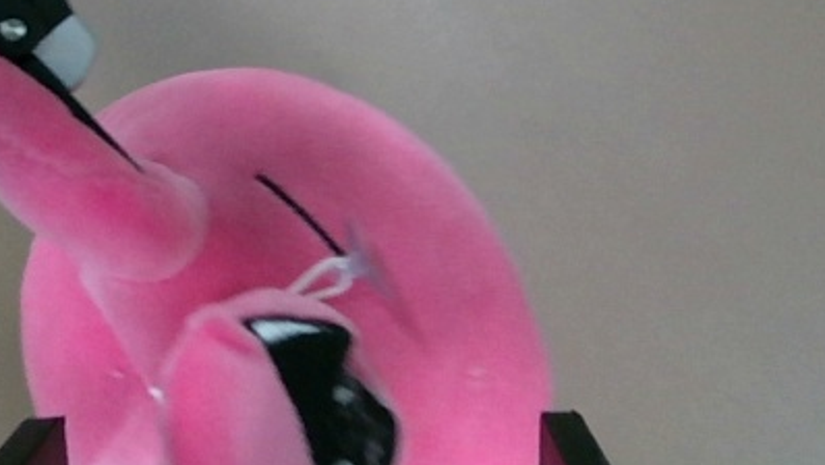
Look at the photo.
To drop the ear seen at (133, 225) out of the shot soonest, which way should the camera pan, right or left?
right
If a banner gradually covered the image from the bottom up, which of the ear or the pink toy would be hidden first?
the pink toy
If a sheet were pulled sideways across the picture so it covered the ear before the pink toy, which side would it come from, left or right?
left
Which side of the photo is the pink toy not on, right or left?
right
